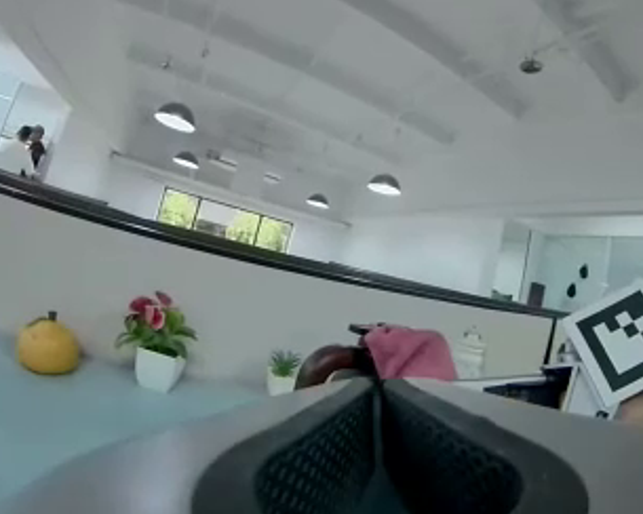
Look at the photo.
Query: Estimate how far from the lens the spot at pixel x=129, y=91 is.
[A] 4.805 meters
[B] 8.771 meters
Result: [A]
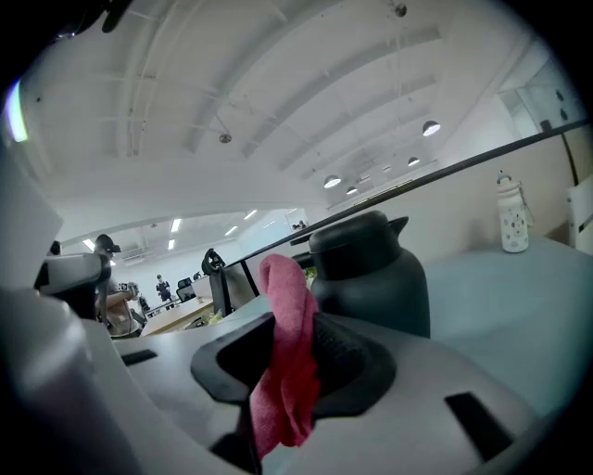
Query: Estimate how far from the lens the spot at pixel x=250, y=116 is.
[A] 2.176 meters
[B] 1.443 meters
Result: [A]
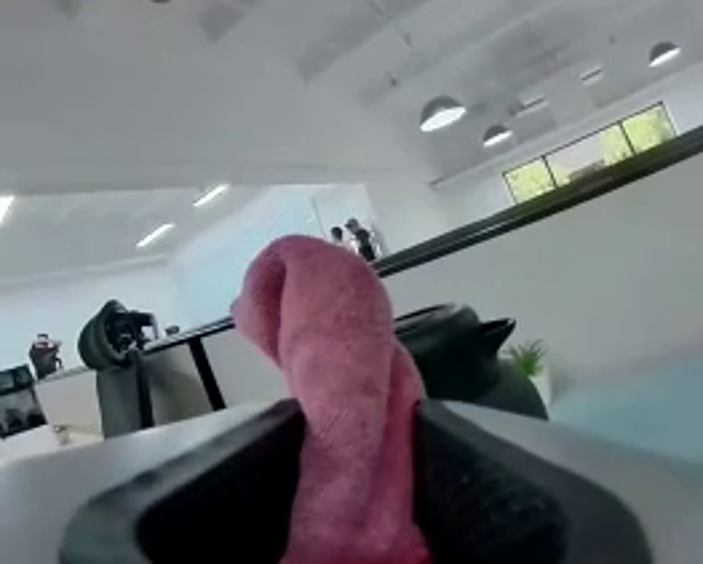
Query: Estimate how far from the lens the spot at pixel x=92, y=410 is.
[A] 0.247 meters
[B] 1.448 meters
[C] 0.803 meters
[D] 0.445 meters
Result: [B]
